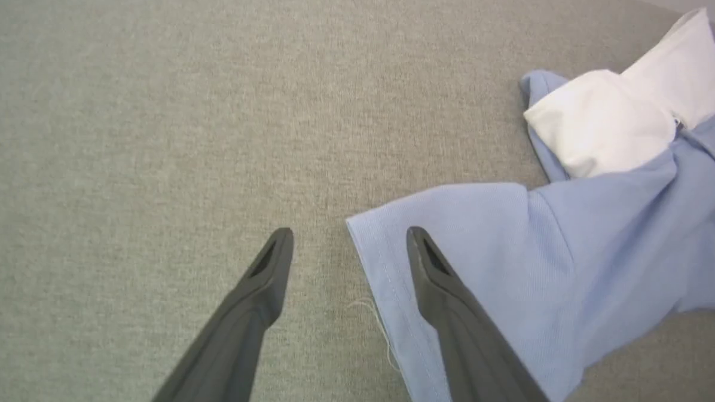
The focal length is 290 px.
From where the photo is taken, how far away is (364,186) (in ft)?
0.61

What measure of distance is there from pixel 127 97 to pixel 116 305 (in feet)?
0.44

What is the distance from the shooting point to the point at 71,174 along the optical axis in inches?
6.84

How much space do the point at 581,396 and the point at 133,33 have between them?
40.5 centimetres

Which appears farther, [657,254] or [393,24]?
[393,24]

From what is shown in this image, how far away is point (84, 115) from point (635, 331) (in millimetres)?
366

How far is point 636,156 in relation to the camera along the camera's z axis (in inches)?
7.01

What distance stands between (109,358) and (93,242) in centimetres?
6.4

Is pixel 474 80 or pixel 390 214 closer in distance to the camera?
pixel 390 214

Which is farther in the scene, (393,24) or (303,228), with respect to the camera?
(393,24)

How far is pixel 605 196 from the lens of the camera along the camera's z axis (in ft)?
0.55

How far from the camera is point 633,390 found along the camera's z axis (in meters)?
0.19

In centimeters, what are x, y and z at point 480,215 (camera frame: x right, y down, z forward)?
(7.0, 0.8, 16.8)

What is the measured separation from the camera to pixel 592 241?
0.527 ft

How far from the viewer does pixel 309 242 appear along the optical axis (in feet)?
0.58

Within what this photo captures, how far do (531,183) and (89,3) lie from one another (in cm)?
37.2

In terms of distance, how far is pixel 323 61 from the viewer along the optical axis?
21.6 cm

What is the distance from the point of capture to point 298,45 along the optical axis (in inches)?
8.64

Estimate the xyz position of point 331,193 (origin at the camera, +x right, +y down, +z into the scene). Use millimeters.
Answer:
(-16, -5, 184)

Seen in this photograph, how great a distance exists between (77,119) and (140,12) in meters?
0.10

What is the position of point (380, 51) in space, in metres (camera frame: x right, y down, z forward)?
(0.018, -0.117, 0.225)
